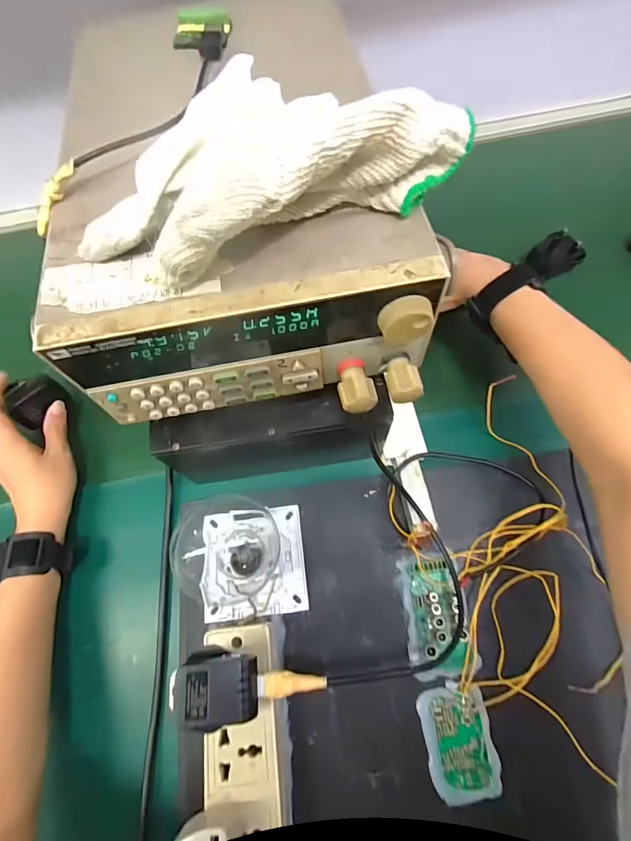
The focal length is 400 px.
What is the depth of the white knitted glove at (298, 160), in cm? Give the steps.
Opposite edges: (77, 254), (472, 116)
Actual size ≈ 20.9 cm
Size in the image = sqrt((472 - 77)^2 + (254 - 116)^2) = 418 px
Depth = focal length * actual size / size in the image = 400 * 20.9 / 418 = 20.0 cm
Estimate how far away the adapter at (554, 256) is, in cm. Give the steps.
Opposite edges: (535, 277), (581, 242)
Actual size ≈ 6.7 cm
Size in the image = sqrt((581 - 535)^2 + (277 - 242)^2) = 58 px
Depth = focal length * actual size / size in the image = 400 * 6.7 / 58 = 46.2 cm
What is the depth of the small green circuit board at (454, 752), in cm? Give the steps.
Opposite edges: (446, 682), (473, 804)
Actual size ≈ 9.2 cm
Size in the image = sqrt((473 - 446)^2 + (804 - 682)^2) = 125 px
Depth = focal length * actual size / size in the image = 400 * 9.2 / 125 = 29.4 cm
